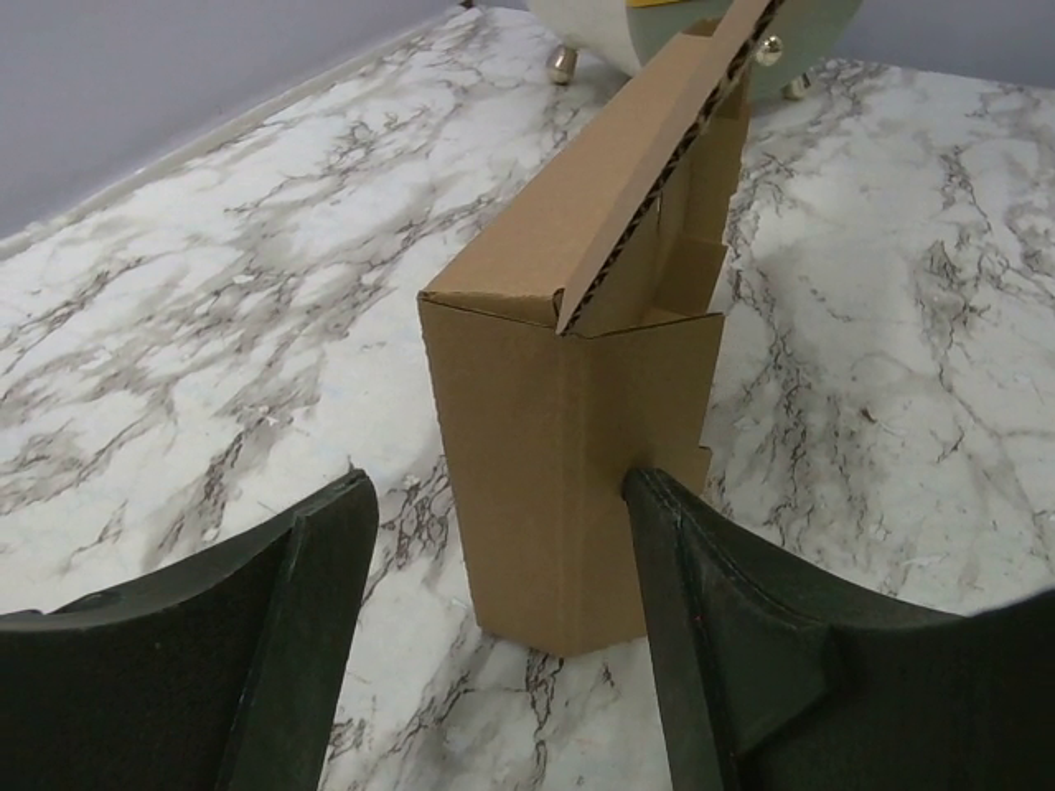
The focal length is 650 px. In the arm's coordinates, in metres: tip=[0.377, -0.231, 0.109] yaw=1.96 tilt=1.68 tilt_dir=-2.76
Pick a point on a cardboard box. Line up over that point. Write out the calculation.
Cardboard box: at (572, 336)
Where the gripper would land: (505, 515)
Gap right in the image ≈ 0.015 m
Gap up in the image ≈ 0.003 m
Image right, in the arm's axes = (cos(yaw), sin(yaw)) = (cos(1.96), sin(1.96)) = (-0.379, 0.925)
Image up, in the arm's axes = (-sin(yaw), cos(yaw)) = (-0.925, -0.379)
Move = gap right · image right + gap up · image up = 0.015 · (-0.379, 0.925) + 0.003 · (-0.925, -0.379) = (-0.008, 0.013) m
Target = tip + move = (0.377, -0.231) + (-0.008, 0.013) = (0.369, -0.218) m
Distance to move = √((-0.008)² + 0.013²) = 0.015 m
Lined up already (within 0.02 m)? 0.015 < 0.02, so yes
